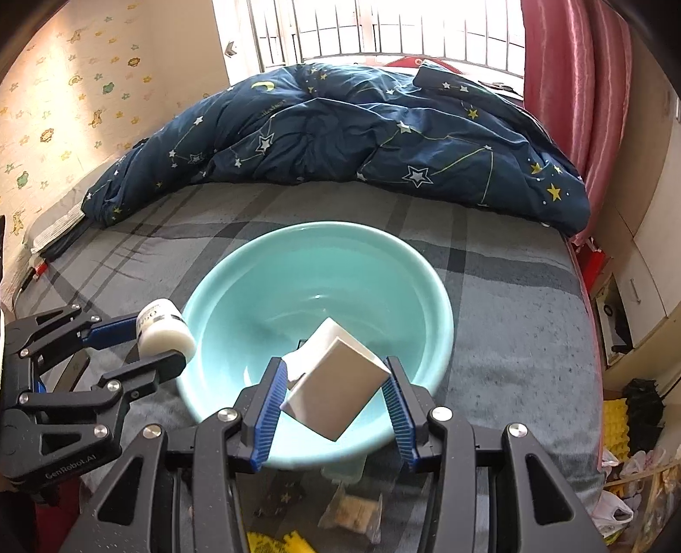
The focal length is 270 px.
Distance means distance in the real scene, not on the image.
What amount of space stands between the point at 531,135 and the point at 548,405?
0.535 meters

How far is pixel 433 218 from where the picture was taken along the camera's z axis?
461mm

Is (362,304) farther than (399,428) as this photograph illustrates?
Yes

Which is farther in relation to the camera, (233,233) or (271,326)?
(233,233)

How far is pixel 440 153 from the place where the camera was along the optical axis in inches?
16.56

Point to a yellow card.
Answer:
[275,544]

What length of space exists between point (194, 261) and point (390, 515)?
504 millimetres

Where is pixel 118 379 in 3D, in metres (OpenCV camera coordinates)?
(-0.115, 0.051, 0.093)

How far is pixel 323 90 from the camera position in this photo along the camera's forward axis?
1.884 ft

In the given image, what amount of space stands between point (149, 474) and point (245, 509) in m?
0.237

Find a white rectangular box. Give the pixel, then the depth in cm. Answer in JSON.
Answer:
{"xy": [335, 385], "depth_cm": 9.8}

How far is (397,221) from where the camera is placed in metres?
0.464

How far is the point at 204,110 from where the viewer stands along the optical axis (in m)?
0.553

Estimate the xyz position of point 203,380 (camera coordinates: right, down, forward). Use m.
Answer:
(-0.133, 0.099, 0.217)

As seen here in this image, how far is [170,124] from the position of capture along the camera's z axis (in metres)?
0.569

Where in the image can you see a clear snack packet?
(353, 510)

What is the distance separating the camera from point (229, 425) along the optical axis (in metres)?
0.068

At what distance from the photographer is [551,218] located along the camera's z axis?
389 mm

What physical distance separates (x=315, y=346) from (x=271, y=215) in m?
0.430

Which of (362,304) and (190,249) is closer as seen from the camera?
(362,304)
